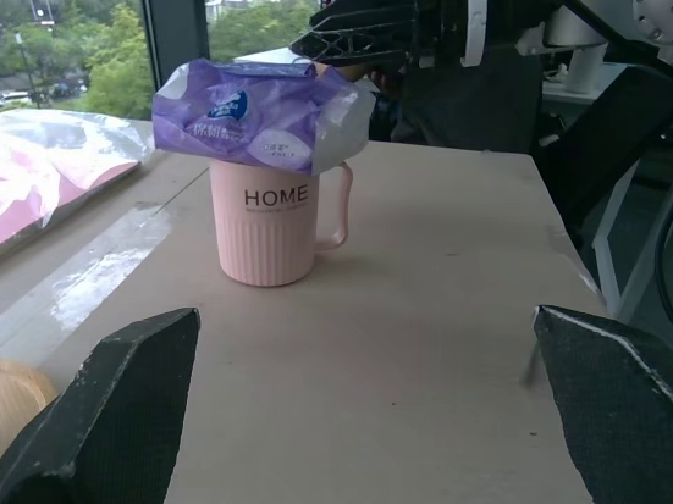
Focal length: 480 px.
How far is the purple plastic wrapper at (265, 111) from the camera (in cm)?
30.4
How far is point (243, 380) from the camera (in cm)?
27.8
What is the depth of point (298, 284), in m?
0.358
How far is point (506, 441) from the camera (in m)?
0.248
